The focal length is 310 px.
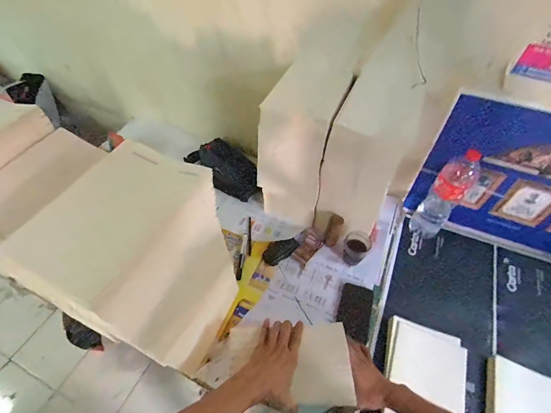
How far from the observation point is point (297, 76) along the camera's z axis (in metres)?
0.85

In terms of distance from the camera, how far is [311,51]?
0.80 metres

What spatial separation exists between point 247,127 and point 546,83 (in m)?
0.78

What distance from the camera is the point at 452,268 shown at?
3.239 feet

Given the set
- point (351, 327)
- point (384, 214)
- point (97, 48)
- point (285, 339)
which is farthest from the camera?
point (97, 48)

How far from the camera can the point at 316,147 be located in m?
0.74

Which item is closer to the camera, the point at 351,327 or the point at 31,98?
the point at 351,327

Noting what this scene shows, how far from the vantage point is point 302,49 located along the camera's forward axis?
805 mm

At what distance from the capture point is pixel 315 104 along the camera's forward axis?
876 mm

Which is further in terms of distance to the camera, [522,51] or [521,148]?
[521,148]

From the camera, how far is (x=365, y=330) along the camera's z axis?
77.3 cm

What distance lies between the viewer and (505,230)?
3.267 feet

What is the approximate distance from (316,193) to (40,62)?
1343 mm

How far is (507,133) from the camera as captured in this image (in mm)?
785

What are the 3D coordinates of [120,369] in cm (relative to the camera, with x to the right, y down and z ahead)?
(-75.3, 79.3, 150.4)

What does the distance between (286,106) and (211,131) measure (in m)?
0.49

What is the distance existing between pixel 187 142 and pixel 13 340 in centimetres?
154.7

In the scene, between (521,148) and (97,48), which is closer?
(521,148)

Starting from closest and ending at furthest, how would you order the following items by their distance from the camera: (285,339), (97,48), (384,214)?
(285,339) → (384,214) → (97,48)

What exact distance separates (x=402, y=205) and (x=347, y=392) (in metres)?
0.67

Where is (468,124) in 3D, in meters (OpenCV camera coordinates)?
(0.494, -0.210, 0.792)

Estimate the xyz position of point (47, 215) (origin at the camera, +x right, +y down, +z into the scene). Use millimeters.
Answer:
(-263, 11, 356)

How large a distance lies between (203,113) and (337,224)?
1.956 ft
